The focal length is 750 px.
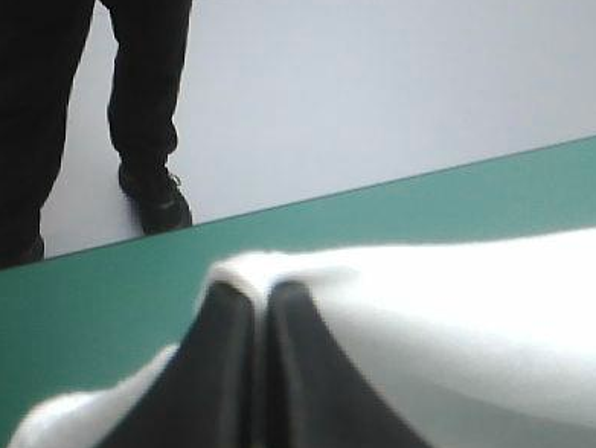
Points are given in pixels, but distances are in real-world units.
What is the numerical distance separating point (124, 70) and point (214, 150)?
47.5cm

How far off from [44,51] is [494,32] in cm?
150.5

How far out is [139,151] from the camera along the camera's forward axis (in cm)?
155.7

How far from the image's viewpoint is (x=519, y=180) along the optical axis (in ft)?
2.337

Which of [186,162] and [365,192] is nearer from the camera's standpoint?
[365,192]

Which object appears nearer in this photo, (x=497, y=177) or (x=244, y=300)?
(x=244, y=300)

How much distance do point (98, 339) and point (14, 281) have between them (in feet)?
0.305

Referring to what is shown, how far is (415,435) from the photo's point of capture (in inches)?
3.14

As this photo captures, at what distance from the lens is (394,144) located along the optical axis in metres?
1.884

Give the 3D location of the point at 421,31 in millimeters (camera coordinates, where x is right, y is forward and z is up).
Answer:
(369, 2224, 576)

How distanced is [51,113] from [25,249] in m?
0.385

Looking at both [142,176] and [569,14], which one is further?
[569,14]

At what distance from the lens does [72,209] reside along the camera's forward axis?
5.591ft

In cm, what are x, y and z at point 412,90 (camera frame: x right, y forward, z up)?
(30.9, 202.5, 36.1)

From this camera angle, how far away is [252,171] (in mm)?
1794

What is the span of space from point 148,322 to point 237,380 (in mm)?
510

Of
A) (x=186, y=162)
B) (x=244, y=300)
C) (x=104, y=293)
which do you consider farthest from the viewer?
(x=186, y=162)

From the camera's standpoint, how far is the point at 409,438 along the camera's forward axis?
79 mm

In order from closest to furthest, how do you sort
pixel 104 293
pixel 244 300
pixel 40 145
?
1. pixel 244 300
2. pixel 104 293
3. pixel 40 145

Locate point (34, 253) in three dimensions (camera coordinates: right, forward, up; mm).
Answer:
(-543, 1547, -61)

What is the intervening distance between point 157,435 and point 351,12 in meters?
2.304

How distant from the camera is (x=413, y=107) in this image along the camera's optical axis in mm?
1982

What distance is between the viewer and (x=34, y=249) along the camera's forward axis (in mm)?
1541
